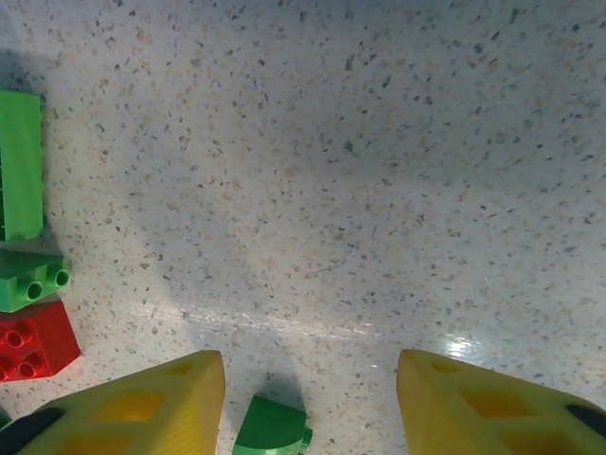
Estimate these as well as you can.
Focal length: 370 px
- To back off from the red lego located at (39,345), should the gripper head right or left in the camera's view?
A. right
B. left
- A
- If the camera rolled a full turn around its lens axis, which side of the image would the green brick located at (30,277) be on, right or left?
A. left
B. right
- A
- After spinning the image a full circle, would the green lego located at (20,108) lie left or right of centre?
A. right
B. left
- B
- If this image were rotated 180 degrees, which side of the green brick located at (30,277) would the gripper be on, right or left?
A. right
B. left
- B
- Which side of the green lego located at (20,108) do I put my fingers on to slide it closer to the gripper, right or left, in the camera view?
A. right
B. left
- B
